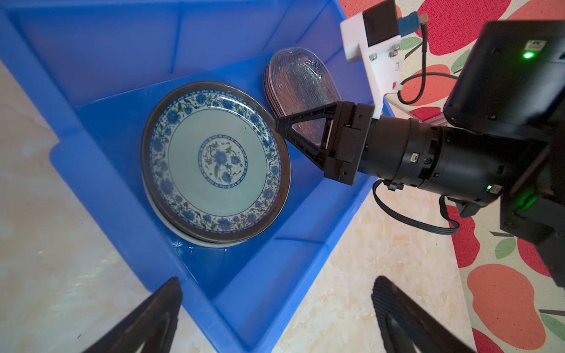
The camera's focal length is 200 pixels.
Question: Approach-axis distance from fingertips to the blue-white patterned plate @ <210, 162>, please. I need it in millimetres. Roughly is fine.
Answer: ~126 millimetres

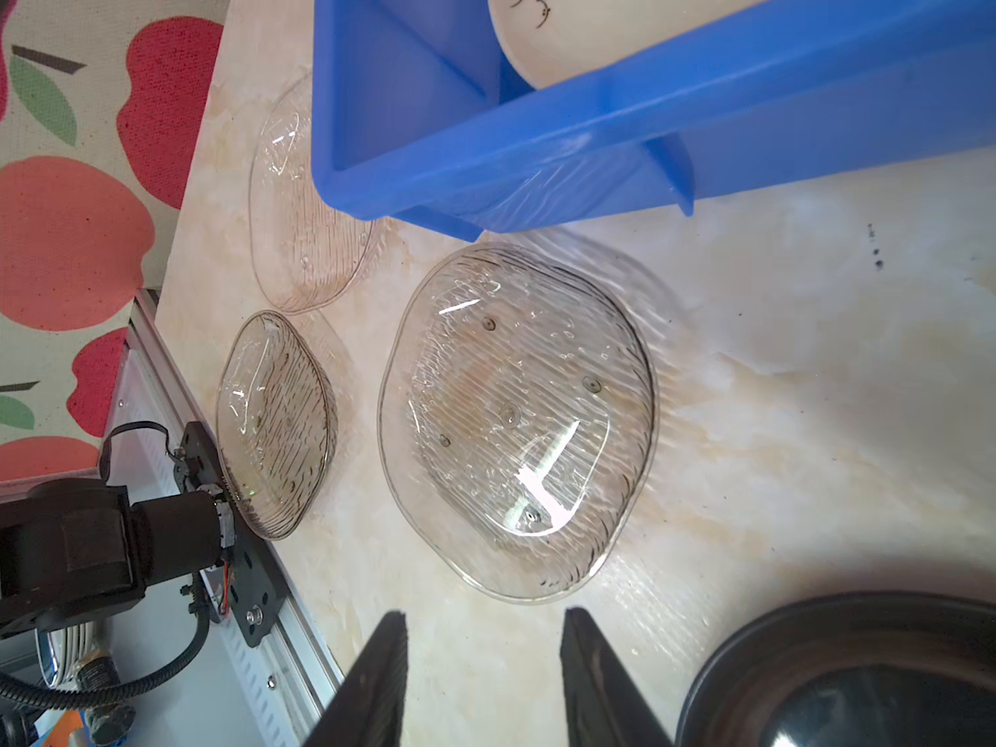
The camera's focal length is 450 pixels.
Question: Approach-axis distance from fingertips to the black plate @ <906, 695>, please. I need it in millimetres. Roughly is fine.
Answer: ~17 millimetres

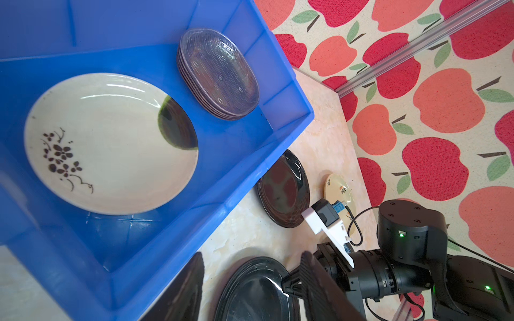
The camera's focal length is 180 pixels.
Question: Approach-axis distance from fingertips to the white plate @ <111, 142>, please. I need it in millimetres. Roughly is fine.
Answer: ~125 millimetres

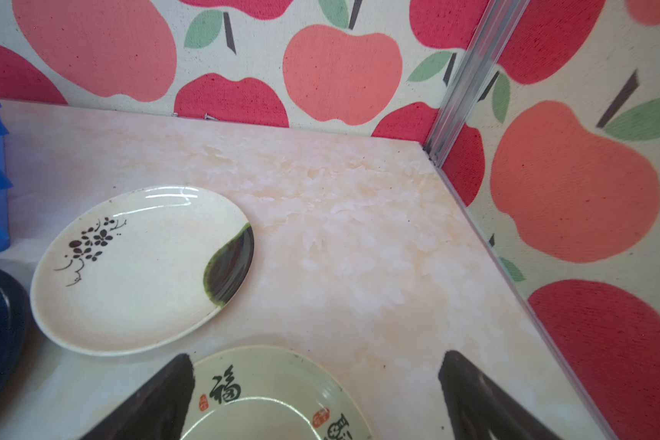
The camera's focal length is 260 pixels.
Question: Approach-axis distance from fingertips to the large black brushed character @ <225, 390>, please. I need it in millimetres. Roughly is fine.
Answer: ~38 millimetres

